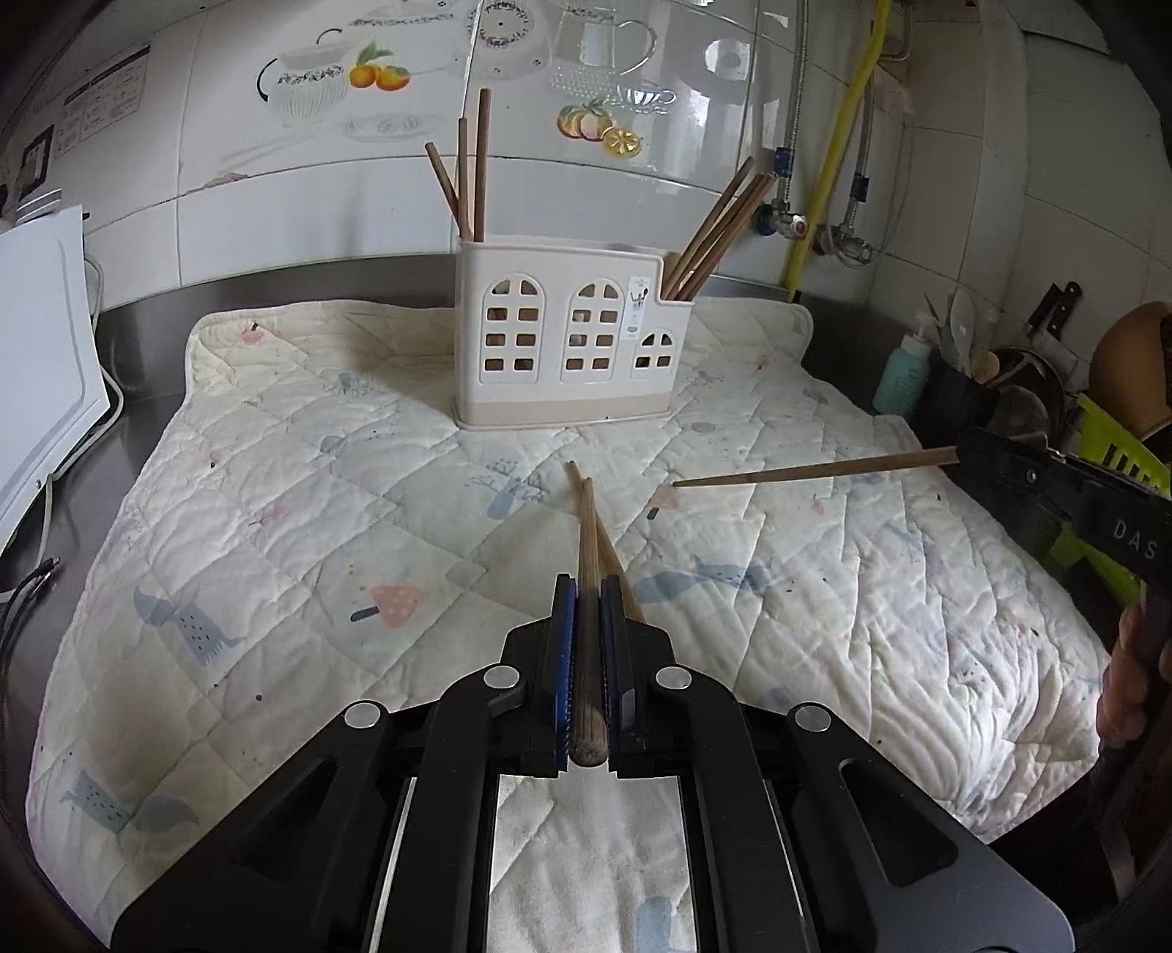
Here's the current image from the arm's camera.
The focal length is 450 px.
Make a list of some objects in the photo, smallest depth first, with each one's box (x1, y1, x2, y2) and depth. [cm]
black utensil holder: [911, 361, 999, 448], 44.9 cm
teal soap bottle: [872, 314, 933, 419], 51.4 cm

